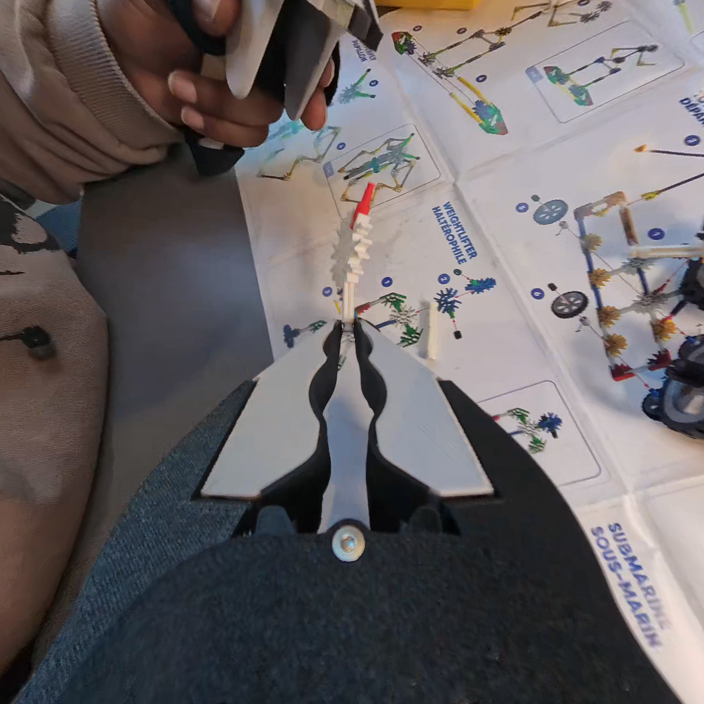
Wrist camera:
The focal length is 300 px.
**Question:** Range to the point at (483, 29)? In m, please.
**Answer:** About 0.216 m from the camera.

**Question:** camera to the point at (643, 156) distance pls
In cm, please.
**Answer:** Roughly 16.3 cm.

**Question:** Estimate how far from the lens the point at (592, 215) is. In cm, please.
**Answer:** The depth is 16.2 cm.

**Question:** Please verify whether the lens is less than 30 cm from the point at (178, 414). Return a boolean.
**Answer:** True

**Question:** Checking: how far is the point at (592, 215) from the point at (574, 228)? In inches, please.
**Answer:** Roughly 0.5 in.

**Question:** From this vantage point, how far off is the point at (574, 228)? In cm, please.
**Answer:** 16.3 cm.

